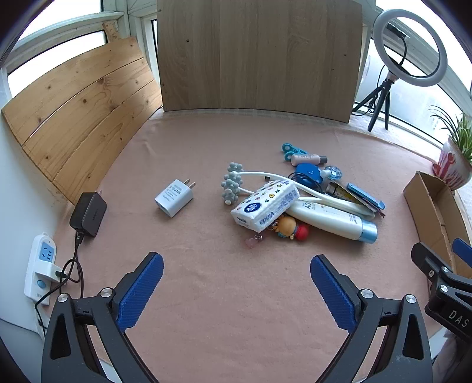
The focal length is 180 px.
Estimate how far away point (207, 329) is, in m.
0.161
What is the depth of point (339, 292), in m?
0.068
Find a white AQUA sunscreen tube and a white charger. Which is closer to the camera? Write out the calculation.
White AQUA sunscreen tube: pixel (332, 220), depth ≈ 20.8 cm
White charger: pixel (177, 194), depth ≈ 24.3 cm
Compare the depths: 20.8 < 24.3
Answer: white AQUA sunscreen tube
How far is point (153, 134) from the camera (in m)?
0.380
